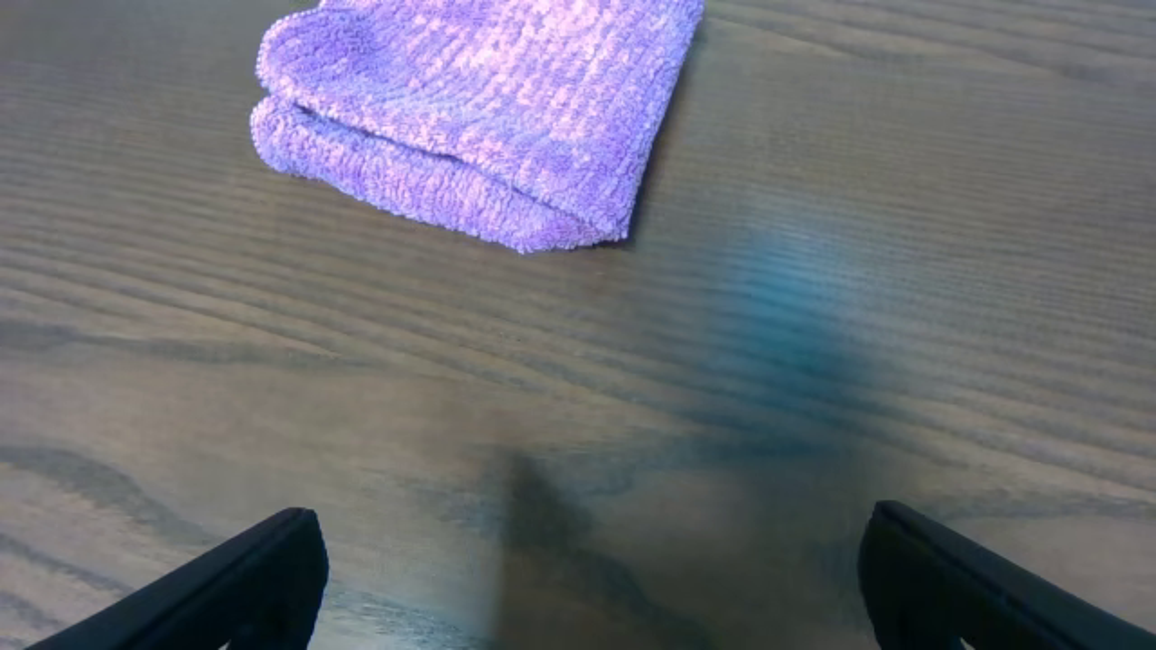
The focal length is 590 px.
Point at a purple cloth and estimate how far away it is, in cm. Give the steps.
Pixel: (472, 109)
Opposite edges: (251, 126), (658, 126)
Size in pixels = 658 - 251 = 407 px
Physical size ≈ 15.2 cm
Distance = focal length * physical size / size in pixels = 590 * 15.2 / 407 = 22.0 cm
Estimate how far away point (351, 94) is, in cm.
21.4
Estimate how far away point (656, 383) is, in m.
0.190
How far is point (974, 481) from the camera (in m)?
0.171
